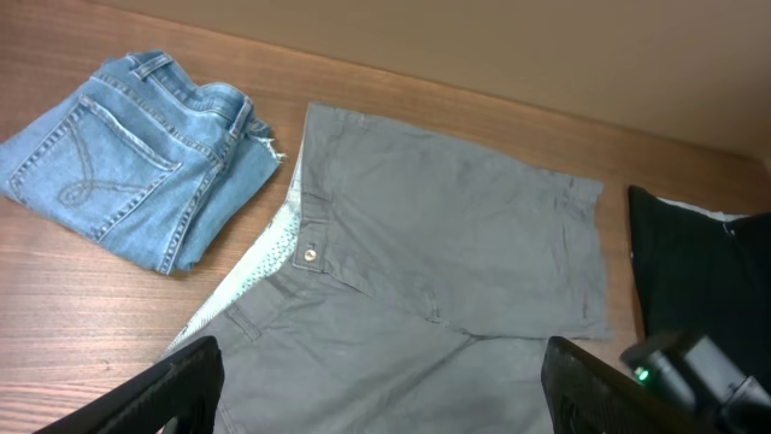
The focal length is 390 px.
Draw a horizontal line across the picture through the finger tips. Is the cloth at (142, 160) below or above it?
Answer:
The cloth at (142, 160) appears above the finger tips in the picture.
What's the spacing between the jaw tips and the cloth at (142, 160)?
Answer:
Distance is 44.5 cm.
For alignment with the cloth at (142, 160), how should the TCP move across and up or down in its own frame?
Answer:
Shift 27.3 cm left and 6.2 cm down.
